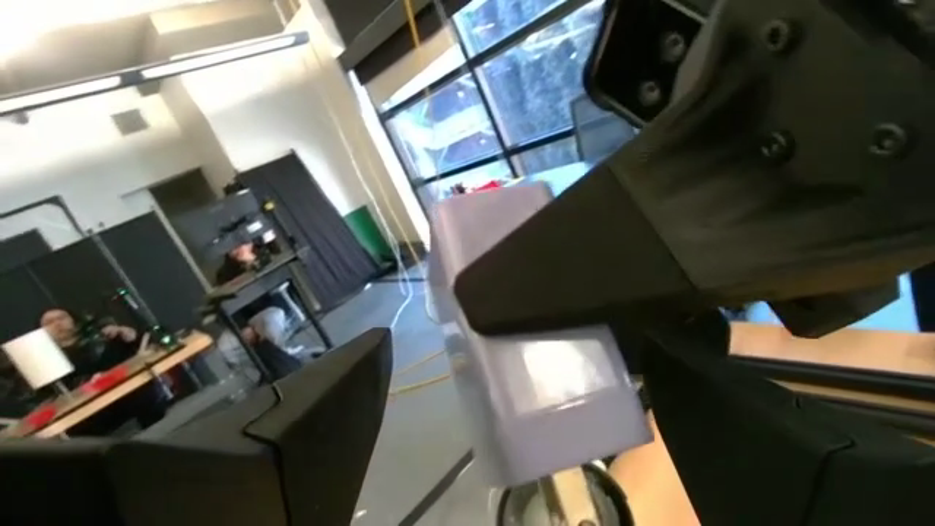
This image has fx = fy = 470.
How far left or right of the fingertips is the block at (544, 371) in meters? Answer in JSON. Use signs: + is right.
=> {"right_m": 0.004}
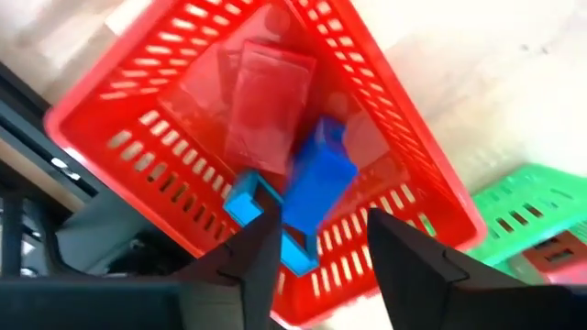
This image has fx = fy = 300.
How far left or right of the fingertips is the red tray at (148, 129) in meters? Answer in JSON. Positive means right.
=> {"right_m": -0.084}
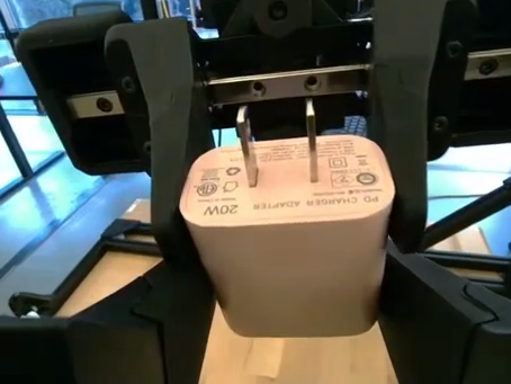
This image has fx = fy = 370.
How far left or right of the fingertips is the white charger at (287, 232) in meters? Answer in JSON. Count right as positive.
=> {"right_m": -0.004}
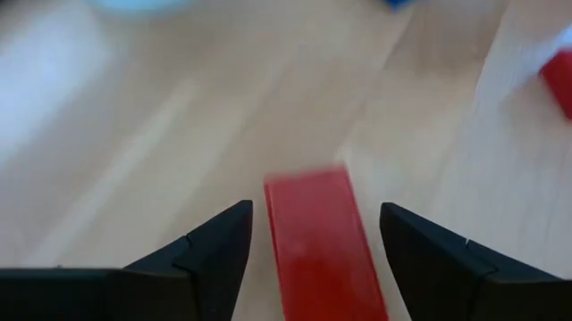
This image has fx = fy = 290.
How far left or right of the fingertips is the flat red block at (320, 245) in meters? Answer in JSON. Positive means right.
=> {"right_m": 0.002}
